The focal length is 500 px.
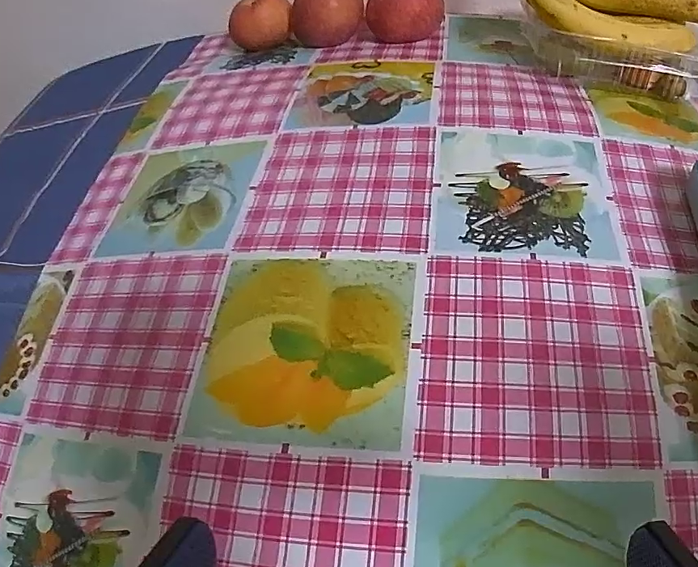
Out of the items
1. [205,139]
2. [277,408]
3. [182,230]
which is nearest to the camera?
[277,408]

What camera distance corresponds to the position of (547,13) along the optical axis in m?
0.349

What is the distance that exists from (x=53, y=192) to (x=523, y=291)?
0.414 m

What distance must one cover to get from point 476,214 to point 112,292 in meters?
0.241

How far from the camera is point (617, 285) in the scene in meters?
0.254

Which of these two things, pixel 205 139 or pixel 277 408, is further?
pixel 205 139

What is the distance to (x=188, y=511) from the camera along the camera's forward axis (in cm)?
21.2

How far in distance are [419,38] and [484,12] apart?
0.367ft

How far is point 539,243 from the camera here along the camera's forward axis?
0.280 metres

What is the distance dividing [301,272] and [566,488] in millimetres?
185

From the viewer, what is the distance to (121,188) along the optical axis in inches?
14.94

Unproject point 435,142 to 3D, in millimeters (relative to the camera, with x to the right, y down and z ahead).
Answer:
(59, -103, 345)

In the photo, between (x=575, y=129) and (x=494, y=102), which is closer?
(x=575, y=129)

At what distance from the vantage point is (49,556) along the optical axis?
0.203 metres

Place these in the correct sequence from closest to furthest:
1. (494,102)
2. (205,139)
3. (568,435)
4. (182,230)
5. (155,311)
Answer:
1. (568,435)
2. (155,311)
3. (182,230)
4. (494,102)
5. (205,139)

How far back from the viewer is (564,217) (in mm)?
291

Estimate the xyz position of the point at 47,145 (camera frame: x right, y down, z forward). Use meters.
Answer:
(-0.343, -0.170, 0.475)

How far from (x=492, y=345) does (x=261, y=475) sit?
13.1 centimetres

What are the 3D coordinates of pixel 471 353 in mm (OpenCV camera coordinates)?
(62, 34, 242)

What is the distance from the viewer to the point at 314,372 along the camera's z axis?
24.8cm

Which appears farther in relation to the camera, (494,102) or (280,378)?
(494,102)

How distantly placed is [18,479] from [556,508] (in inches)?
11.78

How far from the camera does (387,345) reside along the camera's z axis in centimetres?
25.2
